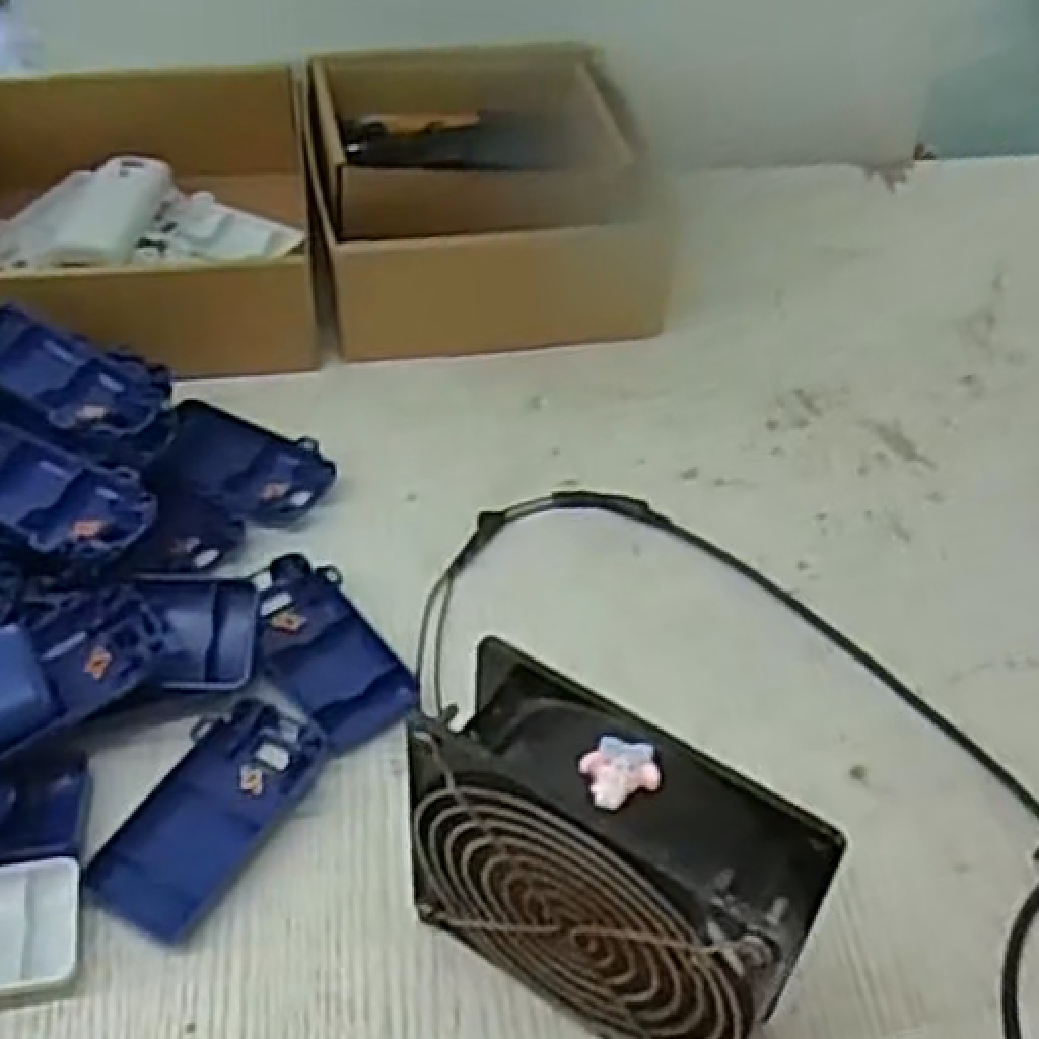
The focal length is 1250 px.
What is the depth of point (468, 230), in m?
0.655
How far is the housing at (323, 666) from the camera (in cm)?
50.7
